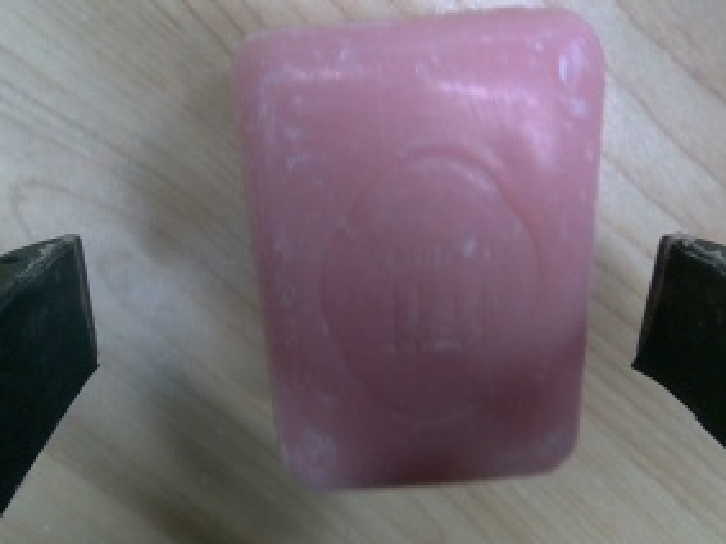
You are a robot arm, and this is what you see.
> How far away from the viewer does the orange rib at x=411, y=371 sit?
I don't see the orange rib anywhere in the frame.
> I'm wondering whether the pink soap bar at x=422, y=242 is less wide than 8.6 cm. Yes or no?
Yes
